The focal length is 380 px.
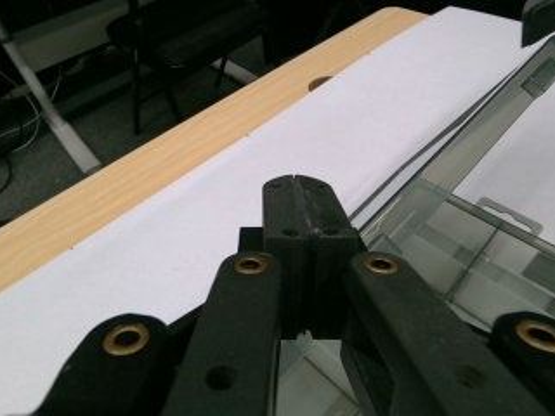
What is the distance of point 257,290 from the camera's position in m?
0.07

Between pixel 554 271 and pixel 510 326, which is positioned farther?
pixel 554 271

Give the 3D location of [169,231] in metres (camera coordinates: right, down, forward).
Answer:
(-0.093, 0.020, 0.321)

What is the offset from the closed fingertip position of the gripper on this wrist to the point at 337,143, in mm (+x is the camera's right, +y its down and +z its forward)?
(52, -67, 266)

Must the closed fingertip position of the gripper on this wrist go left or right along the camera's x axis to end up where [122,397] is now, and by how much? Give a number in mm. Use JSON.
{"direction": "left", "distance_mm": 28}

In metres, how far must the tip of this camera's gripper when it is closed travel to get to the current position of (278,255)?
0.03

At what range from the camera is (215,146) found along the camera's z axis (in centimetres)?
42.1

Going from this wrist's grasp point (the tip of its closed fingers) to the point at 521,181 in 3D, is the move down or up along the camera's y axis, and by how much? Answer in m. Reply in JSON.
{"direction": "up", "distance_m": 0.025}

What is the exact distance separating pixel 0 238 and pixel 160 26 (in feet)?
2.95

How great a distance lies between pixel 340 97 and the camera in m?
0.42

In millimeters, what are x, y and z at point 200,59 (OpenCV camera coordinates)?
(-217, -416, 1049)

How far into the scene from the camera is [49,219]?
367 millimetres

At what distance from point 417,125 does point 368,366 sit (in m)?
0.35

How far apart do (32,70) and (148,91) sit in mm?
432

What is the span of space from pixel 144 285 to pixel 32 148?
148.2 cm

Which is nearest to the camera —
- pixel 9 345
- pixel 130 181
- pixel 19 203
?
pixel 9 345

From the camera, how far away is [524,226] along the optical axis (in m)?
0.26

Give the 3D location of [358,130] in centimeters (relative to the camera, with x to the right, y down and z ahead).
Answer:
(8.2, -7.9, 38.6)

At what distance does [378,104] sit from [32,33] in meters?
1.40

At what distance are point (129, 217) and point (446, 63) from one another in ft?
1.31

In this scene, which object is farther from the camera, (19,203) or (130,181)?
(19,203)

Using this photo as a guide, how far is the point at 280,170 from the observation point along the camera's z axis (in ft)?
1.18

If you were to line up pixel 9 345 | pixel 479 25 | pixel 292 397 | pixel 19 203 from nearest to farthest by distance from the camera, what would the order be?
pixel 292 397 → pixel 9 345 → pixel 479 25 → pixel 19 203

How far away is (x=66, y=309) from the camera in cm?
27.9

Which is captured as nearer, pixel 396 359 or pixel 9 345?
pixel 396 359

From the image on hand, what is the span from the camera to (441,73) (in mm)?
440

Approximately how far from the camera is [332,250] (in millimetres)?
85
